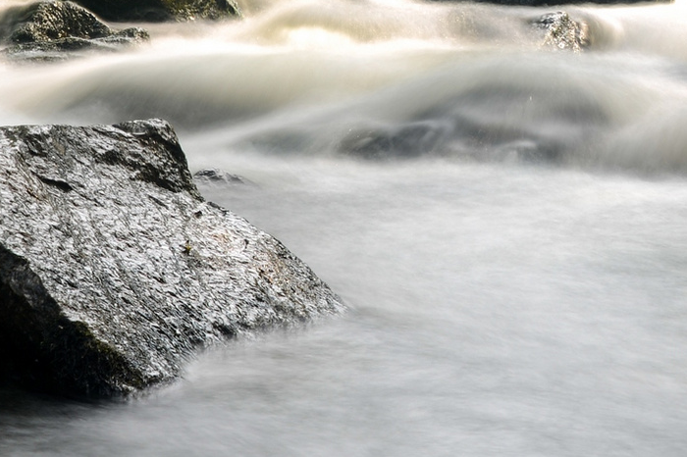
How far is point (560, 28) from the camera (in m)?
6.168
